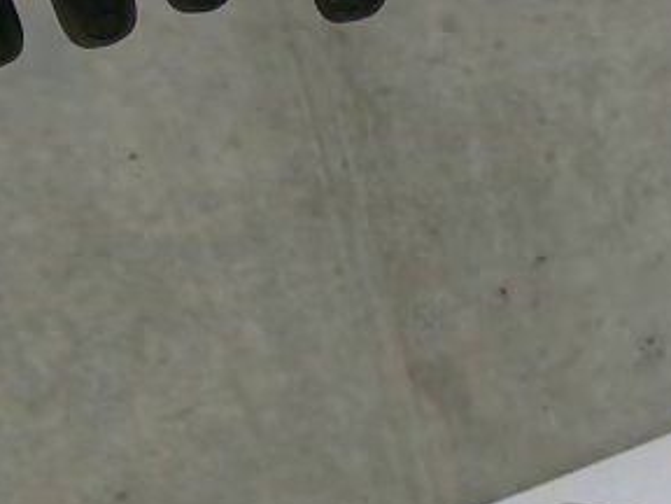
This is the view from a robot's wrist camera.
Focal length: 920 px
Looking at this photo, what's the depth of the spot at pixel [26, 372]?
It's 605 millimetres away.
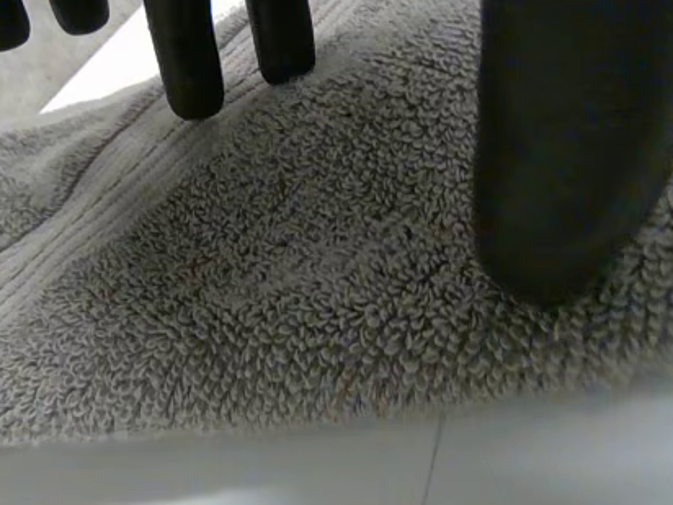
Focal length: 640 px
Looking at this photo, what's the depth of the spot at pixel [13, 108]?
It's 622 millimetres away.
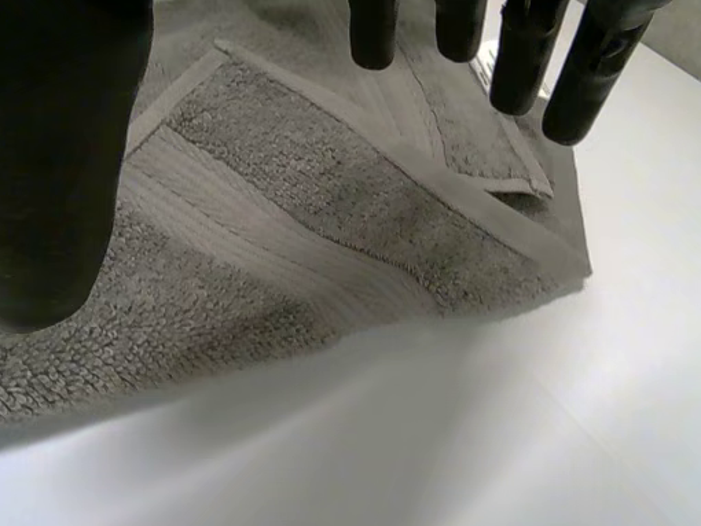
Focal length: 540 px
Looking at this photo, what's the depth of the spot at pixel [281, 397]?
It's 171 millimetres away.
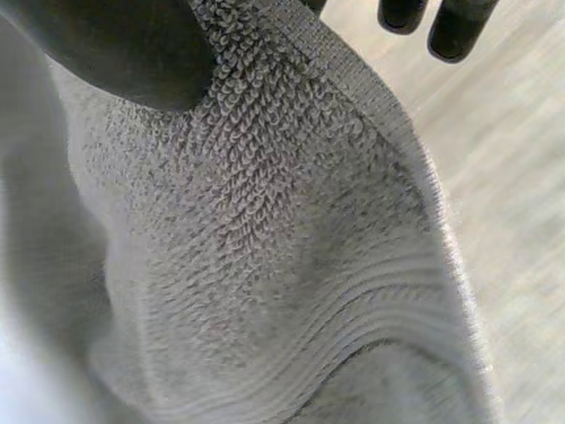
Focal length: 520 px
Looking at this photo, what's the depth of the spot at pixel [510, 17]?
It's 629 millimetres away.
